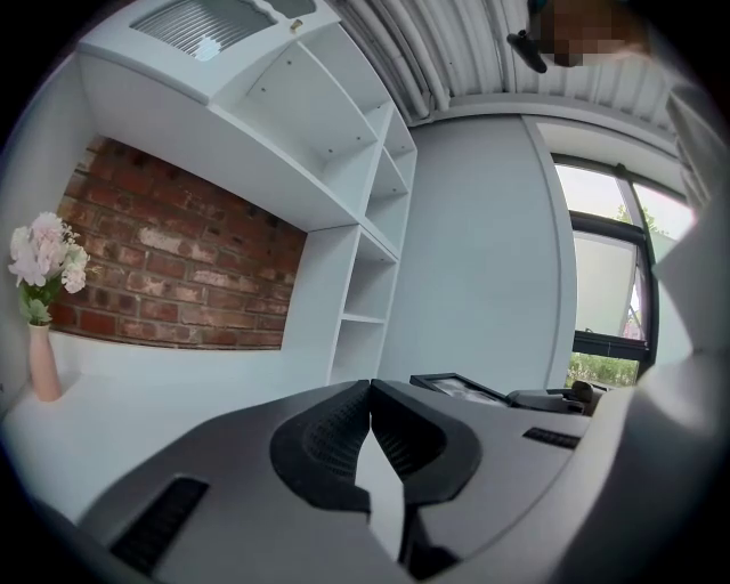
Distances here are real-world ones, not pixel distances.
distance from pixel (493, 234) to pixel (456, 254): 23.7 cm
the shelves located at (375, 285) camera range: 71.5 cm
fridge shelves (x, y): no fridge shelves visible
depth separation pixel (221, 388) to pixel (289, 288): 31.0 cm
